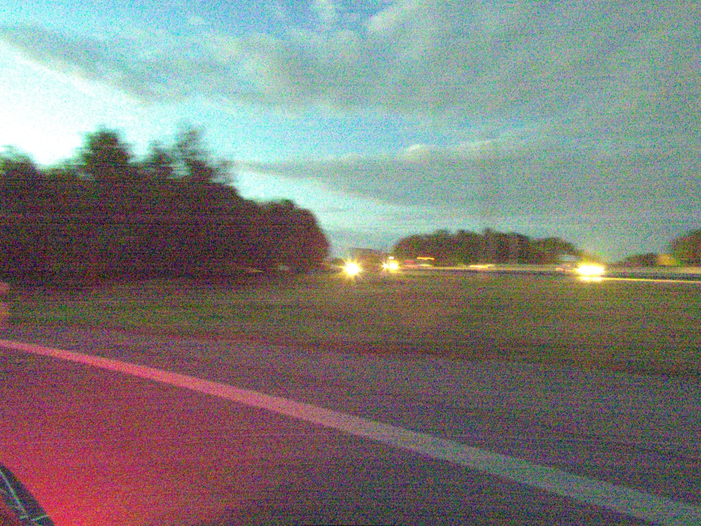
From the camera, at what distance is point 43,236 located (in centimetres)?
1958

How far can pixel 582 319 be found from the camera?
362 inches

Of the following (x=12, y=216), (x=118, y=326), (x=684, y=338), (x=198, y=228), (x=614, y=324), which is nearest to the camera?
(x=684, y=338)

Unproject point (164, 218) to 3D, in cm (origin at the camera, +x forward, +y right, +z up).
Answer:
(2103, -896, 209)

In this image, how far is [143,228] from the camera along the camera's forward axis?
21.1 m

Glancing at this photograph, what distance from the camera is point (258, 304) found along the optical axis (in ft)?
48.5

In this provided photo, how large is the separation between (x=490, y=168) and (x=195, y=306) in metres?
22.1

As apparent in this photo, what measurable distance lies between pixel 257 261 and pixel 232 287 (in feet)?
10.8

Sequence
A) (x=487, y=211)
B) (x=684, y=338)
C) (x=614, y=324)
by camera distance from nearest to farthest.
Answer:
(x=684, y=338), (x=614, y=324), (x=487, y=211)

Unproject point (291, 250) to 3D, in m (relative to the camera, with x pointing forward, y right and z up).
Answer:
(38.57, -5.20, 1.03)

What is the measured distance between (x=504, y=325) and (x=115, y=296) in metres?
15.3

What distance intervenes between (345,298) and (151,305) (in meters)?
6.95

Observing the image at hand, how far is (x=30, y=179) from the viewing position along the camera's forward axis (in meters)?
22.0

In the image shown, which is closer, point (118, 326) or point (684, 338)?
point (684, 338)

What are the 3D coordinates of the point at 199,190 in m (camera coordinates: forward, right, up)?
(20.37, -7.03, 3.31)

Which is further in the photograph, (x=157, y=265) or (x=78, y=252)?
(x=157, y=265)

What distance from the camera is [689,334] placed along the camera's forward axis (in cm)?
687

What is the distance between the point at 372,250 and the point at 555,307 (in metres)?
17.7

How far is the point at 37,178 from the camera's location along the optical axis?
22094mm

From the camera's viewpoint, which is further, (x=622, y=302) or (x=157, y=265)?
(x=157, y=265)

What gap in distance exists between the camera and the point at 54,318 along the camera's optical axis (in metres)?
12.0

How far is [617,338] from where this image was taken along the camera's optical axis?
677cm

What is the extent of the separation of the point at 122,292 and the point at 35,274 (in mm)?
3518
